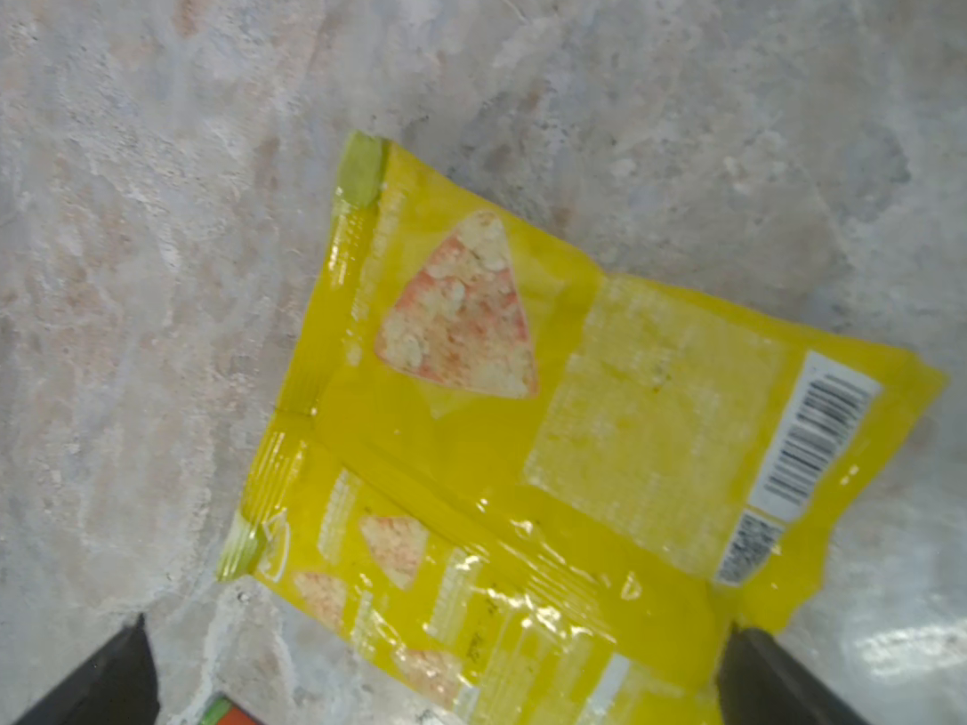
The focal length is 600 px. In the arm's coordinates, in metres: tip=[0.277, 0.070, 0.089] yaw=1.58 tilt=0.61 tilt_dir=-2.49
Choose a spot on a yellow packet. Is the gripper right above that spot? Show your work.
Yellow packet: pixel (567, 460)
Where the gripper would land: (513, 559)
Gap right in the image ≈ 0.013 m
Gap up in the image ≈ 0.022 m
Image right, in the arm's axes = (cos(yaw), sin(yaw)) = (cos(1.58), sin(1.58)) = (-0.009, 1.000)
Image up, in the arm's axes = (-sin(yaw), cos(yaw)) = (-1.000, -0.009)
Move = gap right × image right + gap up × image up = 0.013 × (-0.009, 1.000) + 0.022 × (-1.000, -0.009) = (-0.022, 0.013) m
Goal = tip + move = (0.277, 0.070) + (-0.022, 0.013) = (0.255, 0.083) m
Length of the move = √((-0.022)² + 0.013²) = 0.026 m
Lined up (within 0.02 m)? 0.026 ≥ 0.02, so no
